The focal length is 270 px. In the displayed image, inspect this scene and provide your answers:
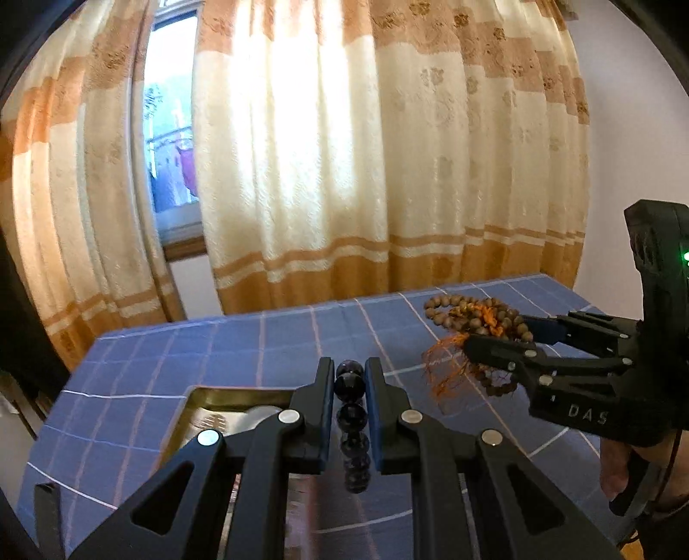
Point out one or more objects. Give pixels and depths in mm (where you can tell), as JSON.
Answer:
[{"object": "open tin box", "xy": [202, 405], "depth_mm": 268}, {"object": "dark bead bracelet", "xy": [353, 426]}]

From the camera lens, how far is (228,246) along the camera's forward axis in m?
0.71

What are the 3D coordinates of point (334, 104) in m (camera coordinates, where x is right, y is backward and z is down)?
(-0.034, -0.612, -0.554)

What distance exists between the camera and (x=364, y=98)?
0.59 meters

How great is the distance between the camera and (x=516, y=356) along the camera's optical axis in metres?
0.12

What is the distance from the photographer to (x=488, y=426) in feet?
0.79

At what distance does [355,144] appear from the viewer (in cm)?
69.2

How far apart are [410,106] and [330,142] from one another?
0.29m

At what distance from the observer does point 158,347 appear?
0.39m

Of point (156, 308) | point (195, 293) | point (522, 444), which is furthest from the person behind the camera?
point (195, 293)

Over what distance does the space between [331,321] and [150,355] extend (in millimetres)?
338

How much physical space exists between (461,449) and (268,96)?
78.0 cm

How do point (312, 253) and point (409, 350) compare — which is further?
point (312, 253)

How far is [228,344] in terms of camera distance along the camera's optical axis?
398mm

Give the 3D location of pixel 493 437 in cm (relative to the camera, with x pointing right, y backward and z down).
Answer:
(4.3, -6.2, 4.2)

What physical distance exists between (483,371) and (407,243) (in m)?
0.72

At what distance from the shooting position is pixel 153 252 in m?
0.66

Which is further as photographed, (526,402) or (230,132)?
(230,132)
